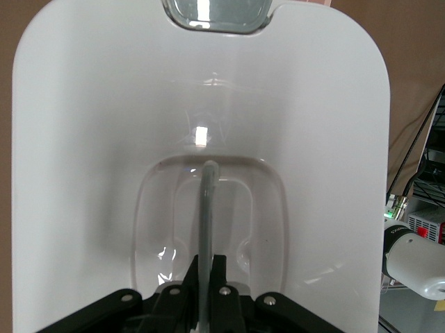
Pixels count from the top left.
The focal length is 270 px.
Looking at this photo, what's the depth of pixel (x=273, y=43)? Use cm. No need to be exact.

18 cm

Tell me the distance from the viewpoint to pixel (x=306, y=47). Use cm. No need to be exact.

19 cm

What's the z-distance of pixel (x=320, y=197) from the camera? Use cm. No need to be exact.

20 cm

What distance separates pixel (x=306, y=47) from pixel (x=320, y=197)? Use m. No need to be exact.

0.11 m

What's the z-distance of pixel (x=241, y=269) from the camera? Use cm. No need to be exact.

20 cm

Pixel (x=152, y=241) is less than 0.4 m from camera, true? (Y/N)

Y

